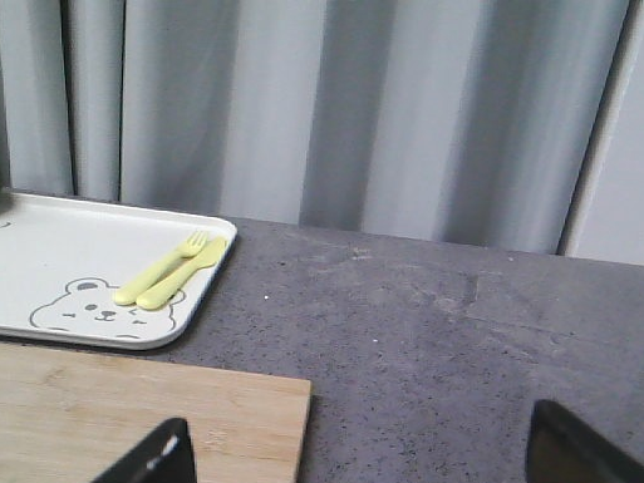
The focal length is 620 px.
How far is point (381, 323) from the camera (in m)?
0.570
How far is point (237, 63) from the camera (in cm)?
72.2
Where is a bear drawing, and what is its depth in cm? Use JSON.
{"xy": [85, 310], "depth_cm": 52.5}
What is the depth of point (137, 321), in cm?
51.7
